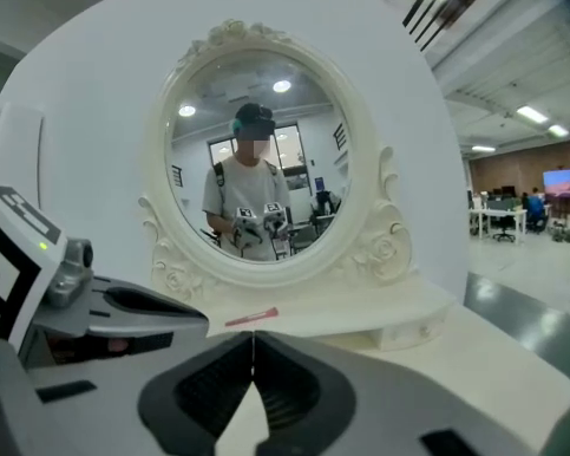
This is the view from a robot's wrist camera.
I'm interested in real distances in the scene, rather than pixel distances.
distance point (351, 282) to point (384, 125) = 38.7 centimeters
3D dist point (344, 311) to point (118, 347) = 36.5 centimeters
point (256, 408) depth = 21.1 centimeters
